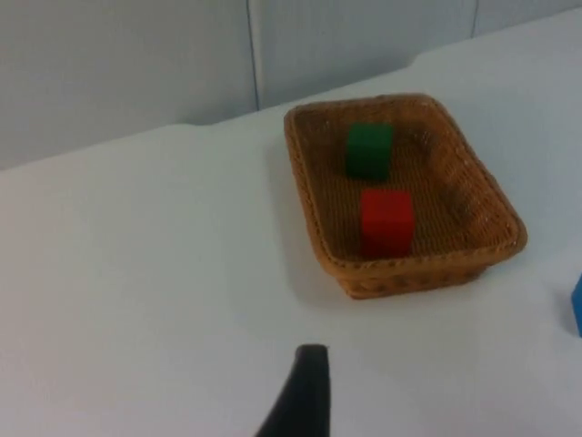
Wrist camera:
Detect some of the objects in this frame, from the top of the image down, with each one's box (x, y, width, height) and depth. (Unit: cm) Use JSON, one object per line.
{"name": "brown wicker basket", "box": [285, 95, 242, 204], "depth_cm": 58.5}
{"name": "green cube", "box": [346, 123, 47, 58], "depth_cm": 62.7}
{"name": "red cube", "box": [360, 188, 55, 70], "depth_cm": 53.2}

